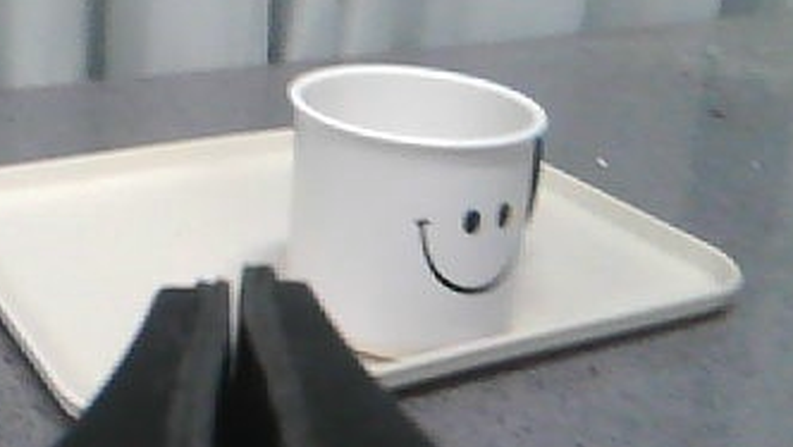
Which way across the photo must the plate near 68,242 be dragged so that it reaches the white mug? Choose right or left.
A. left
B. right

B

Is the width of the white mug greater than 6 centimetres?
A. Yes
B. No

A

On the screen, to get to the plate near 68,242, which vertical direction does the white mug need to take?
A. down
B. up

A

